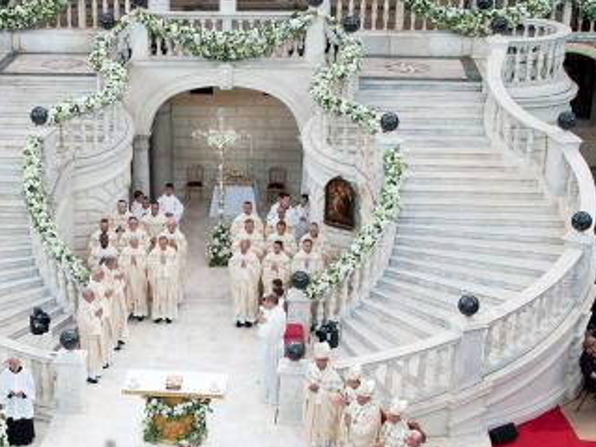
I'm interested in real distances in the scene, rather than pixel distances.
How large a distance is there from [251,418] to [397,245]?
4807mm

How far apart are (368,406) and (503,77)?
410 inches

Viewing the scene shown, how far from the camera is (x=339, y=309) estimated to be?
1803 cm

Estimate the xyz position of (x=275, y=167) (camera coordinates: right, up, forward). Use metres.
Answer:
(-0.50, 1.16, 25.86)

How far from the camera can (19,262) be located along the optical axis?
19219 millimetres

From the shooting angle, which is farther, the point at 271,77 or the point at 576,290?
the point at 271,77

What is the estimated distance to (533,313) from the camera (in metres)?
16.9

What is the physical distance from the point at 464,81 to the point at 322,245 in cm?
575

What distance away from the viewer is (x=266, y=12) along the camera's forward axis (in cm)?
2615

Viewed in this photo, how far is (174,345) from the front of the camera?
59.2 ft

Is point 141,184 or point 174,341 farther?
point 141,184

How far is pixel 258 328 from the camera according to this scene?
18673mm

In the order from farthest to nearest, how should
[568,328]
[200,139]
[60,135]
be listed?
[200,139] → [60,135] → [568,328]

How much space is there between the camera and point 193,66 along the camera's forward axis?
22.9m

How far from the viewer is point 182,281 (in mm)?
20266

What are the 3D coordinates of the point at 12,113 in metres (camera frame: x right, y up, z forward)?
(-5.26, 2.04, 22.22)

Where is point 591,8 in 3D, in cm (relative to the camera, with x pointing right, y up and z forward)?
(566, 415, 2524)

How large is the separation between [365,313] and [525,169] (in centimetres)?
438

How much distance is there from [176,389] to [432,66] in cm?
1160

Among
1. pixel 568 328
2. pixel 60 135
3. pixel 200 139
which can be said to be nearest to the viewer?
pixel 568 328

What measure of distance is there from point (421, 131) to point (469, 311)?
21.3 ft

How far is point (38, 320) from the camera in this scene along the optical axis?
16352 mm

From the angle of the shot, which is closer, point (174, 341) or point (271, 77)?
point (174, 341)
